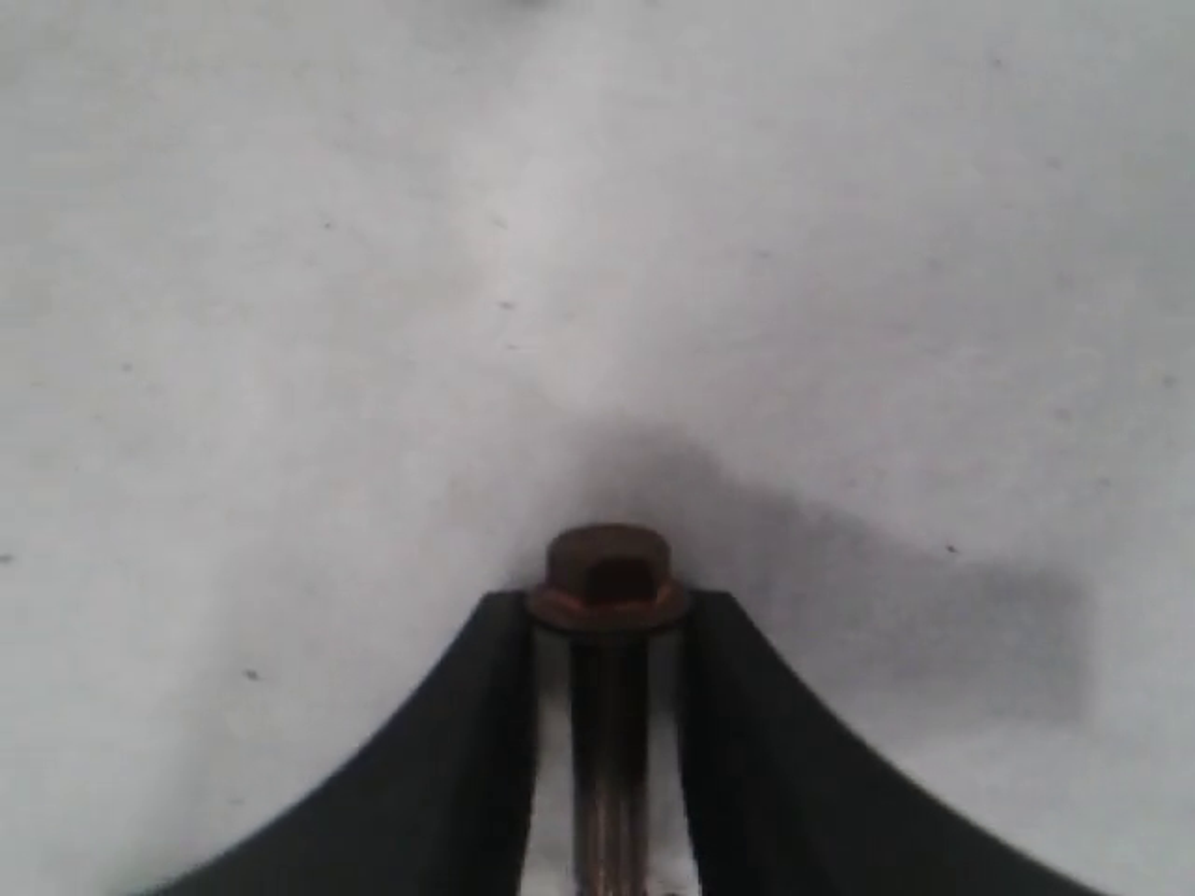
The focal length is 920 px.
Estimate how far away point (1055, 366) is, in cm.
12.6
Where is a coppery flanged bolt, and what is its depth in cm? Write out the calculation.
Position in the image: (607, 596)
Edge pixels: (595, 527), (645, 819)
Apparent span = √((645 - 595)² + (819 - 527)²) = 296 px
Real span ≈ 3.7 cm
Distance = focal length · real span / apparent span = 920 · 3.7 / 296 = 11.5 cm
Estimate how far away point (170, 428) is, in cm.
12.9
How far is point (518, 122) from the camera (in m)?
0.126
